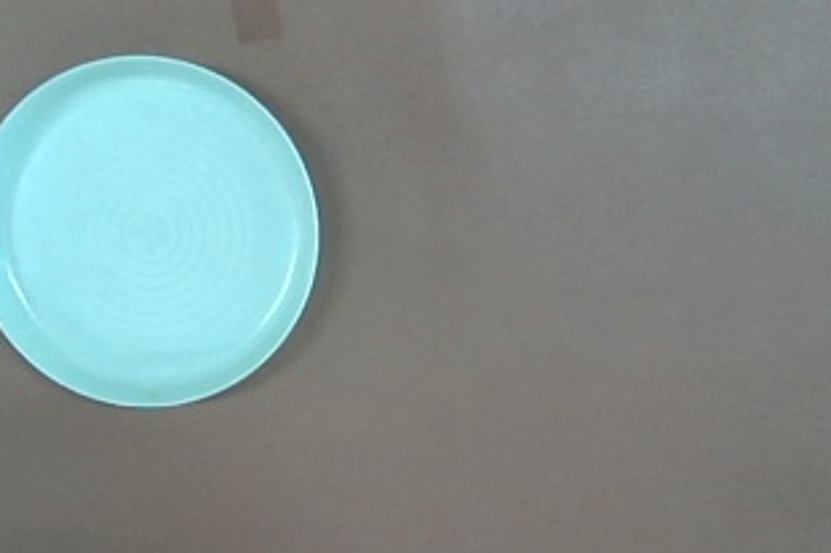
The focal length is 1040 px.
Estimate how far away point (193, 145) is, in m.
0.552
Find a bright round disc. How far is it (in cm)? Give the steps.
Position in the image: (145, 223)
Edges: (142, 57), (142, 404)
Size in pixels = 404 − 57 = 347 px
Physical size ≈ 18.6 cm
Distance = focal length × physical size / size in pixels = 1040 × 18.6 / 347 = 55.7 cm
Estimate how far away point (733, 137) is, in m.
0.554
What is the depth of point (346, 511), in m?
0.588
